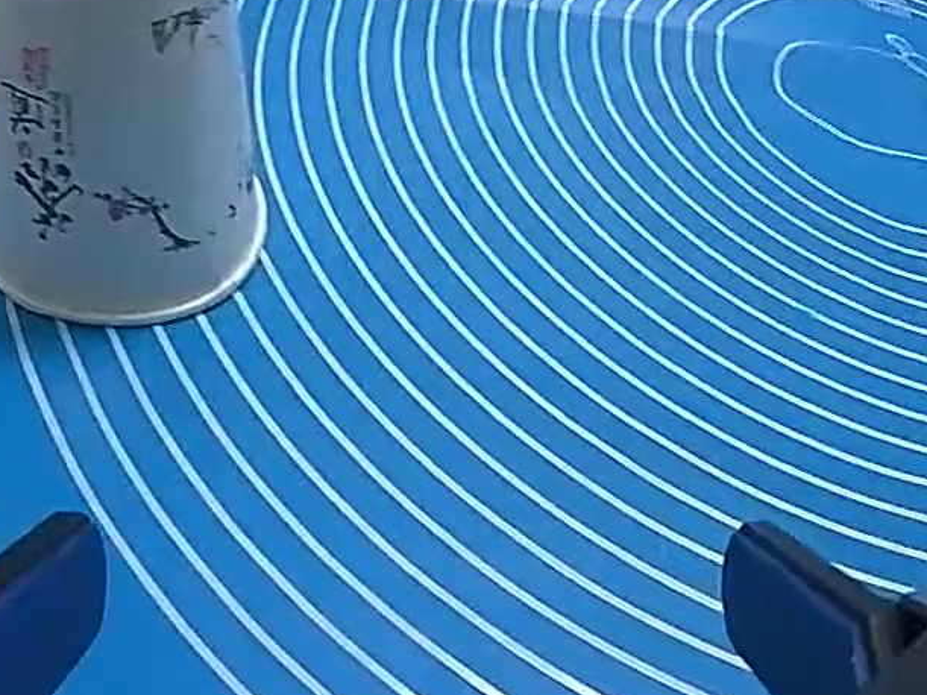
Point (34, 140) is 4.2 cm above the tabletop.
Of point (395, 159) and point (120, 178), point (120, 178) is higher.
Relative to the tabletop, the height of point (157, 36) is 6.4 cm.
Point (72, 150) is 4.2 cm above the tabletop.
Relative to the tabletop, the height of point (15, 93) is 5.1 cm.
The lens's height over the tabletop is 17.5 cm.
